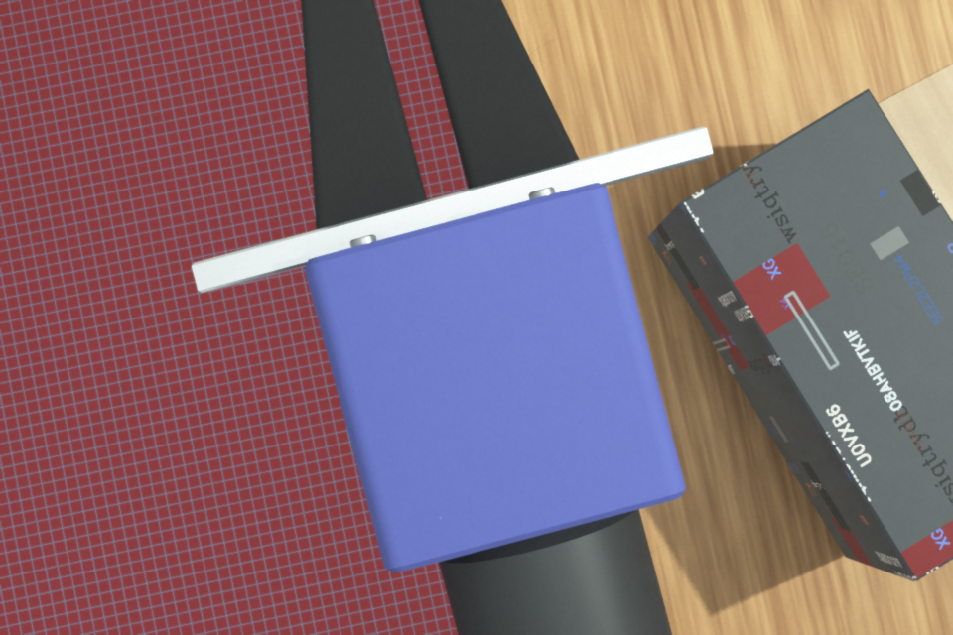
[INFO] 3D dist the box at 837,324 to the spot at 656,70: 13.3 centimeters
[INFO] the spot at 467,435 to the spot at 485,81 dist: 7.0 centimeters
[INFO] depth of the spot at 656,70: 51.9 centimeters
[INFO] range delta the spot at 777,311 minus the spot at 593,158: 14.4 centimeters
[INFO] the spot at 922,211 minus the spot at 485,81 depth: 14.6 centimeters
